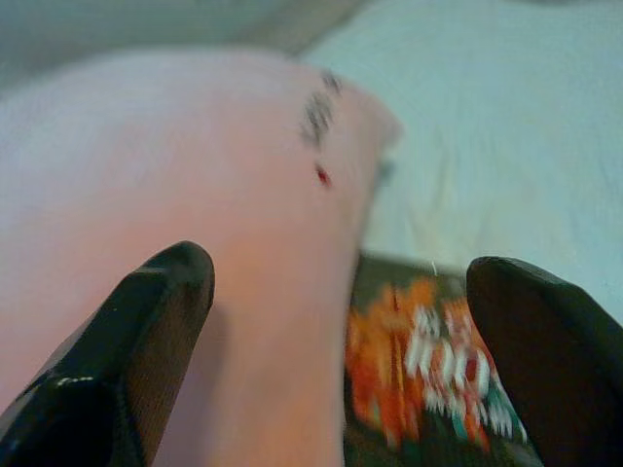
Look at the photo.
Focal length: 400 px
- How far apart, point to point, are point column 393, row 186 and point column 157, row 112?
A. 42.5 cm B. 24.2 cm
- B
- Find the depth of point column 365, row 261.
A. 45.7 cm B. 28.5 cm C. 73.0 cm
- B
- How far away from the viewer does point column 564, row 389 sit?
A. 6.9 cm B. 69.2 cm C. 32.1 cm D. 14.9 cm
- A
- Which one is more distant from the lens: point column 393, row 186 or point column 315, row 208?
A. point column 393, row 186 B. point column 315, row 208
- A
- From the camera, how far is point column 424, row 389?
A. 21.1 cm B. 9.7 cm
- A
